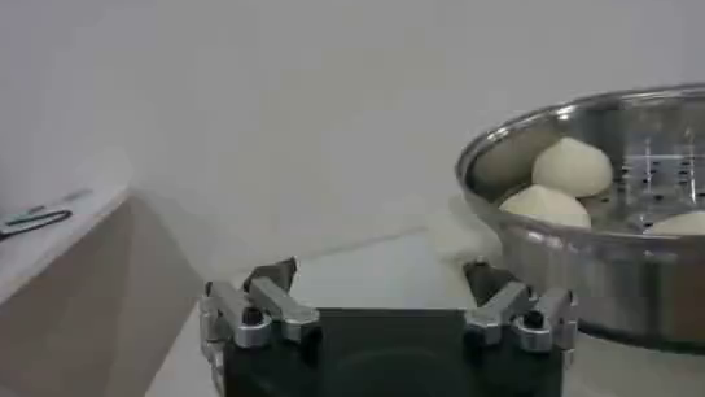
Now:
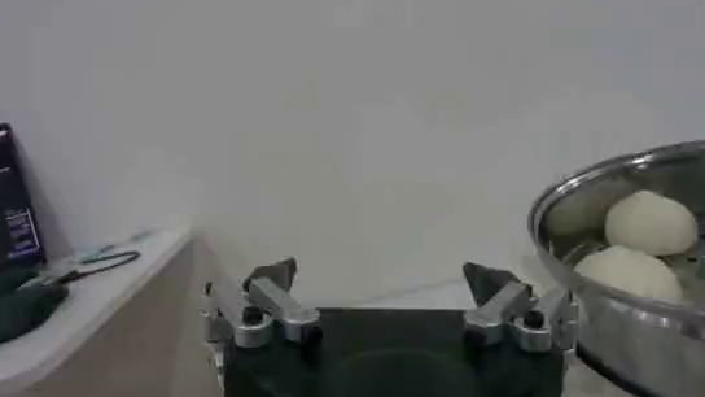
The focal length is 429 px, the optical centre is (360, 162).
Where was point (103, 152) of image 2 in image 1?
[25, 106]
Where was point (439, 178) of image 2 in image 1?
[383, 133]
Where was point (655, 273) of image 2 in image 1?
[569, 209]
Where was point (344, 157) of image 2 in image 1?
[287, 112]
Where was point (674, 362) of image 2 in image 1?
[575, 281]
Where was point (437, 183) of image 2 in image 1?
[380, 138]
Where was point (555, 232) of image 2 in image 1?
[483, 177]
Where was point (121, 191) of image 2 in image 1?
[48, 148]
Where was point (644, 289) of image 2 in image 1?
[556, 219]
